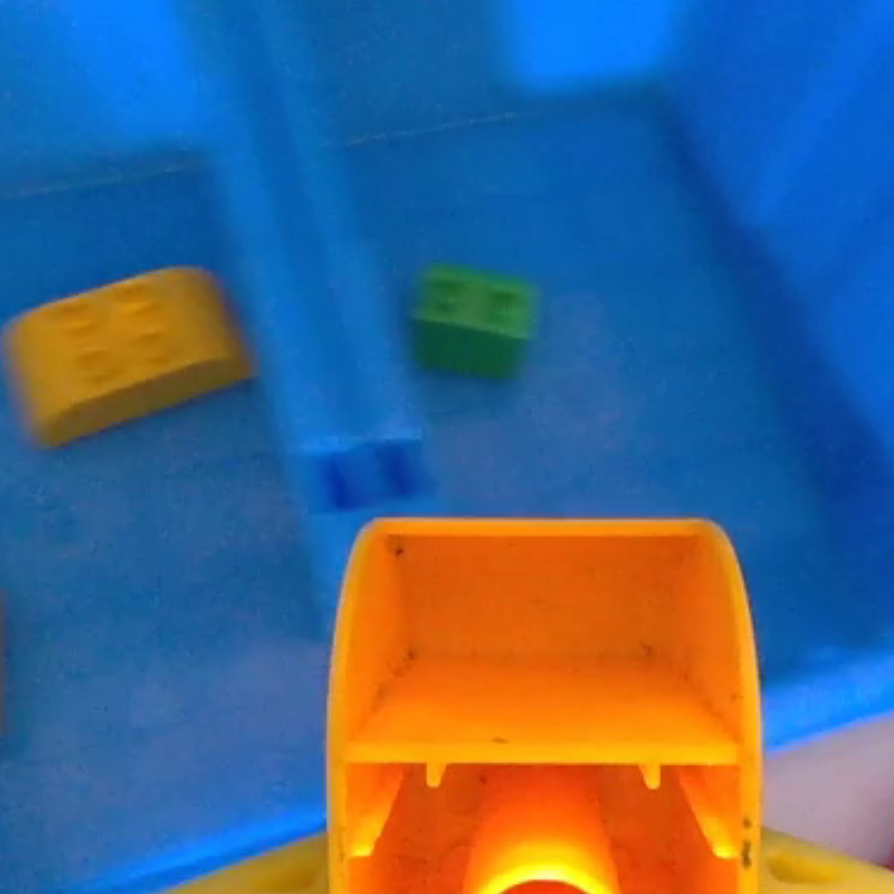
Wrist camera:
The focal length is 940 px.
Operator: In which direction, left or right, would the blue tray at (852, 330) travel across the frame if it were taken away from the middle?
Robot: right
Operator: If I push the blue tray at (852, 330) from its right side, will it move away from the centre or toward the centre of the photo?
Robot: toward the centre
